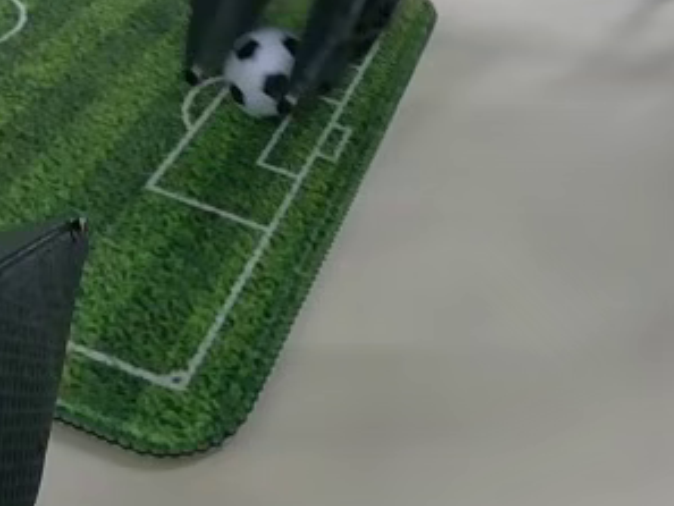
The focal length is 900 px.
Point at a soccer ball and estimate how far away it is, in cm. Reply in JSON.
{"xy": [262, 60], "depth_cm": 21.0}
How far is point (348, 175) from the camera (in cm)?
21.1
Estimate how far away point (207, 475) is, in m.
0.145
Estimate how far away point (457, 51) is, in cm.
27.2
